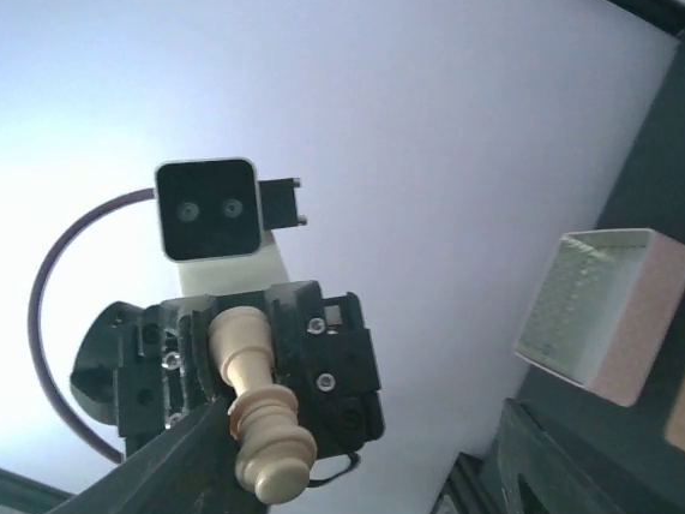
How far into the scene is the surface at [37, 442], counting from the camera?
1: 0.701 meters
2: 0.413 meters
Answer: 1: 0.701 meters
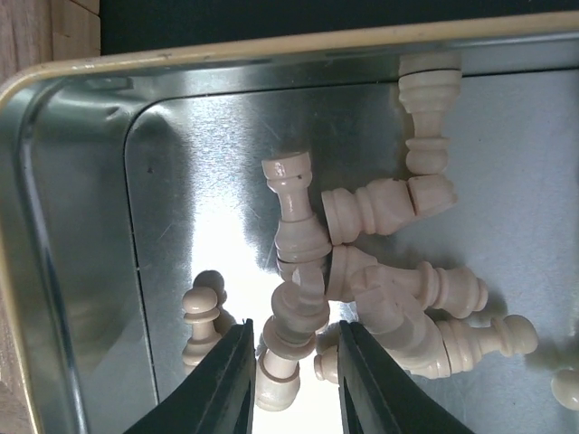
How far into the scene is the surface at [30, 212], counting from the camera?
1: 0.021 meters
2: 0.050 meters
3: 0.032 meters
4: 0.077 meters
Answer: 4: 0.077 meters
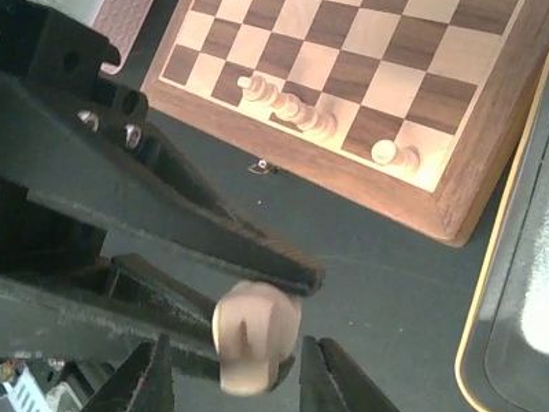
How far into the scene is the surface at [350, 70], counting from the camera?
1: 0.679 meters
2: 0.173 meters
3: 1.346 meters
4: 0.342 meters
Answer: 4: 0.342 meters
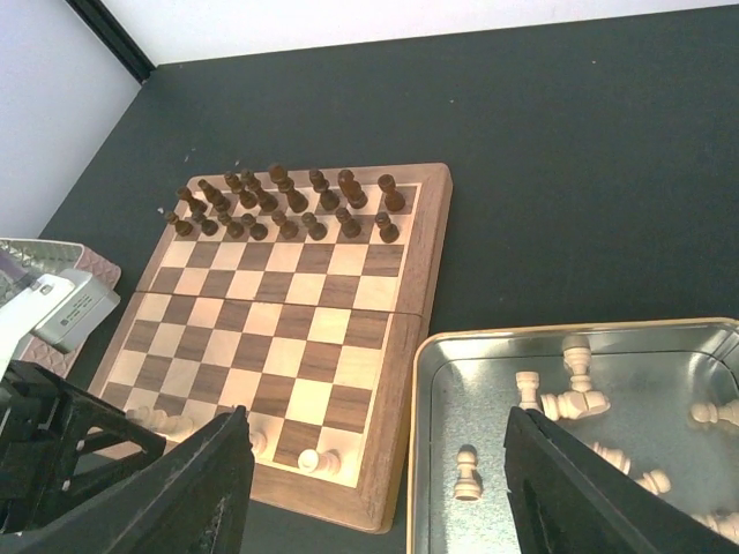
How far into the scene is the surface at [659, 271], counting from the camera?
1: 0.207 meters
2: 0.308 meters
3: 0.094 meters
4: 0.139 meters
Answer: 2: 0.308 meters
